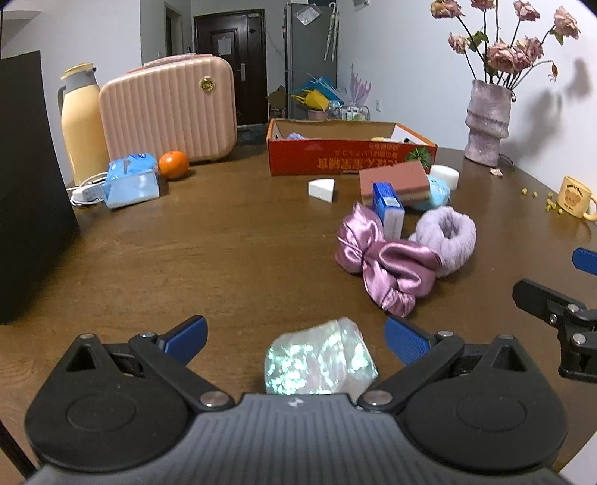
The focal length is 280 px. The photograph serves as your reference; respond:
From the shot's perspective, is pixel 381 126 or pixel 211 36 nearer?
pixel 381 126

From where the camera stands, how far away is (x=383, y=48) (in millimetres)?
1510

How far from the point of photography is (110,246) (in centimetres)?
32.4

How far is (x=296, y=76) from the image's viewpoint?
102.57 inches

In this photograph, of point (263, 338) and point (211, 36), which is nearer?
point (263, 338)

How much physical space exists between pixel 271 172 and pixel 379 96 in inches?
67.23

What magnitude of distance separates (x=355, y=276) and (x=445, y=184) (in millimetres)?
245

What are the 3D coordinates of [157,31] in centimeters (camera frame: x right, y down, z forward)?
(-153.4, -238.9, 207.1)

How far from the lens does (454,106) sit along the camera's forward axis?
3.246ft

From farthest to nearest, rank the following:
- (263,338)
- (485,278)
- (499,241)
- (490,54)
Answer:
(490,54) → (499,241) → (485,278) → (263,338)

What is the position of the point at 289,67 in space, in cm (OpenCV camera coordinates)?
(-8.1, -194.3, 253.0)

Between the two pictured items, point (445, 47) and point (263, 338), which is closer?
point (263, 338)

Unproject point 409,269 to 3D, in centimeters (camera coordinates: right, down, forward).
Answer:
(9.6, 1.7, 22.5)

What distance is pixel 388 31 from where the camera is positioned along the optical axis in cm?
136.1

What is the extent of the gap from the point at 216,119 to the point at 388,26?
1652mm

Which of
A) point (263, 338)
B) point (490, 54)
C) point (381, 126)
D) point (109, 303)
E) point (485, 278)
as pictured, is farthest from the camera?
point (381, 126)

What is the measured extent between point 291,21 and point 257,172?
110.81 inches

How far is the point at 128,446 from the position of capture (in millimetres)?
37

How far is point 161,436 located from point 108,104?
0.642m

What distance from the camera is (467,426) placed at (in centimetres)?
4.3

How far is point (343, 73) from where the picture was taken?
7.928 feet

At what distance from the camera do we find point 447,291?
256mm
